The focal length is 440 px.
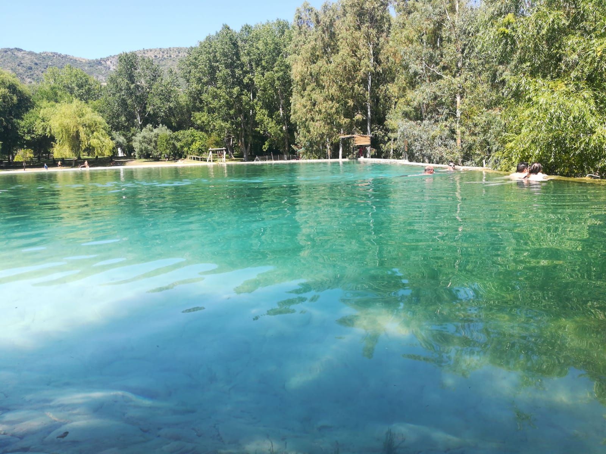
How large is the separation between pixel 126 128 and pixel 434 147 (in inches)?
2021

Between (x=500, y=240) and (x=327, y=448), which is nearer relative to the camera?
(x=327, y=448)

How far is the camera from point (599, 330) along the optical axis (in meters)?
3.85

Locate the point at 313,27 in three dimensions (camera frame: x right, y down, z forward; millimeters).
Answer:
(1162, -21554, 47000)

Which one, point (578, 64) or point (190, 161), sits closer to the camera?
point (578, 64)

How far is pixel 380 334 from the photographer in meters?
3.97

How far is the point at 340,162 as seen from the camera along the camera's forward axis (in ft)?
141

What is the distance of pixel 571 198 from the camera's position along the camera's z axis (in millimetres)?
12305

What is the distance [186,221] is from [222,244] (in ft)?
9.82

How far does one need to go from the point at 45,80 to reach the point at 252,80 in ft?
141

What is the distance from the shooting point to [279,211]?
40.0 feet

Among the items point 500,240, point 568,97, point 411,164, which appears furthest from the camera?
point 411,164

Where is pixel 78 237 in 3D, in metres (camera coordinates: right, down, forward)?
(-4.64, 0.22, 9.03)

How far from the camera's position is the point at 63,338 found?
4.17 meters

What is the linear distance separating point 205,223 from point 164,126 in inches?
2299

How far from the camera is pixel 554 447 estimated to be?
2.42m

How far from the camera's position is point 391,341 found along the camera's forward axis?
12.5 feet

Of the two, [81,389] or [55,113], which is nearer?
[81,389]

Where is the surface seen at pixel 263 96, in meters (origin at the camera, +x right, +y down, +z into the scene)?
(-4.94, -16.50, 55.03)

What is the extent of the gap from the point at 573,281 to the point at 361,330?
297 cm

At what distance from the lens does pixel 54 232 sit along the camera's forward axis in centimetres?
969

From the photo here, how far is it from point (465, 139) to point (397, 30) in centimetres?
1304

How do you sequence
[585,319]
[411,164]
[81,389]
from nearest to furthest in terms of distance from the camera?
1. [81,389]
2. [585,319]
3. [411,164]
